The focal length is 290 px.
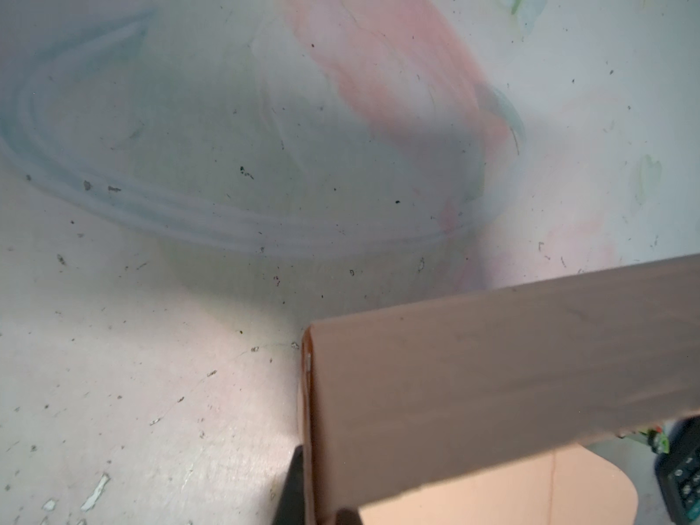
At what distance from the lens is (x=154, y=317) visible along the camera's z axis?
0.398ft

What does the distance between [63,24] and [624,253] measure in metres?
0.403

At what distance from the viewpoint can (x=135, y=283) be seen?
0.387ft

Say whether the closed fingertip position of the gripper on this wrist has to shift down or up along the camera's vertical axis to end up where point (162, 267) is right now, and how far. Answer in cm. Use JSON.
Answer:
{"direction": "up", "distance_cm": 5.6}

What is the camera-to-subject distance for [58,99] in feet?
0.347

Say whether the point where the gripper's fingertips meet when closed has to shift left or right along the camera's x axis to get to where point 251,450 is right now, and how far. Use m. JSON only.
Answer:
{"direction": "left", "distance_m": 0.039}

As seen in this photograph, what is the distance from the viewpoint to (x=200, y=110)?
13.0 centimetres

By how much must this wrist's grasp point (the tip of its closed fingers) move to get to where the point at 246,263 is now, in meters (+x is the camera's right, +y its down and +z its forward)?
(-0.039, -0.057, 0.052)

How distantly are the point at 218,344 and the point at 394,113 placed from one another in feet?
0.497

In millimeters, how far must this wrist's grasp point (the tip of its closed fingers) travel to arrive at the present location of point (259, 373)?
65

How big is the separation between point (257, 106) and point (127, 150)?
6.0 centimetres

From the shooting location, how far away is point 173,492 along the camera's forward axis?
0.126 meters

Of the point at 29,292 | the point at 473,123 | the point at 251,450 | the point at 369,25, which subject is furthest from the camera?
the point at 473,123

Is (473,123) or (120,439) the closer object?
(120,439)

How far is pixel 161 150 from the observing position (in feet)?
0.402

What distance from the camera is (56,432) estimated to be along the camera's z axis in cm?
10.5

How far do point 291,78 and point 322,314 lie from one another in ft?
0.369

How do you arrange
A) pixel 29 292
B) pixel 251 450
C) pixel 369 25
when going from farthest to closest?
pixel 369 25 > pixel 251 450 > pixel 29 292

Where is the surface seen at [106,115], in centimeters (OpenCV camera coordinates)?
(-10.0, -5.6, 11.3)

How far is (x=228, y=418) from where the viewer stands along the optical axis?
0.137 meters

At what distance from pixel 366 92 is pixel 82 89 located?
0.130m

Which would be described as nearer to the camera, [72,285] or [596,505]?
[72,285]

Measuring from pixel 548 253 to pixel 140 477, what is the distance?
29.4cm

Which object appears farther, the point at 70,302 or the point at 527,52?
the point at 527,52

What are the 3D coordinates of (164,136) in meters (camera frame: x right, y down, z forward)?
(-0.082, -0.051, 0.123)

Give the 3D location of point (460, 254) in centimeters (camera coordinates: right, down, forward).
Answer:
(7.1, -0.3, 20.6)

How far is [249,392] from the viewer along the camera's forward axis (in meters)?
0.142
